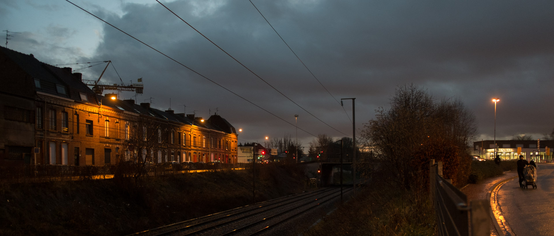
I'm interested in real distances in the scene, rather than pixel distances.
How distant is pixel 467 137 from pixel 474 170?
9.11 metres

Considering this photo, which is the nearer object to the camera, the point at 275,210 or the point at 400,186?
the point at 400,186

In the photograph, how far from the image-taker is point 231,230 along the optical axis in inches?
859

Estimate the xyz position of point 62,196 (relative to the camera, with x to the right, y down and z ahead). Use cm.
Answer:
(-1205, 441, 2225)

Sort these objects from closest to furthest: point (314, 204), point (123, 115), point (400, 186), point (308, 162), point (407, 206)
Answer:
point (407, 206), point (400, 186), point (314, 204), point (123, 115), point (308, 162)

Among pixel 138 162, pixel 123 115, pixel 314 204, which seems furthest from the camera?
pixel 123 115

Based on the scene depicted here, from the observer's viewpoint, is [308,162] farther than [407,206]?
Yes

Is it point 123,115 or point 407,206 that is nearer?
point 407,206

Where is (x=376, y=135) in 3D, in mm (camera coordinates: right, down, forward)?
(5654, 963, 22406)

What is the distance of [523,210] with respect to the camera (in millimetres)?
12180

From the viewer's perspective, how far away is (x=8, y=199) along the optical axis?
62.6 feet

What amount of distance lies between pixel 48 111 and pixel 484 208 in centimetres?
3779

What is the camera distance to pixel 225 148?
241ft

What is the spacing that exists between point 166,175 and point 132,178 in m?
6.60

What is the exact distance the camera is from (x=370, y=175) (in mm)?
25234

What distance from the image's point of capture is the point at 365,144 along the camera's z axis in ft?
80.1

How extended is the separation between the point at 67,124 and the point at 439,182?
36.7m

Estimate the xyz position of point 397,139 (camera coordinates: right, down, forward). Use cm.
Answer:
(640, 114, 2109)

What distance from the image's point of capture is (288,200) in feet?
134

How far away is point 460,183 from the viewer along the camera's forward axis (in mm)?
20703

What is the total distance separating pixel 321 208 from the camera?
32.5m

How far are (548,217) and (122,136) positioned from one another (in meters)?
41.3

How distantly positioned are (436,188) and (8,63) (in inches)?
1475
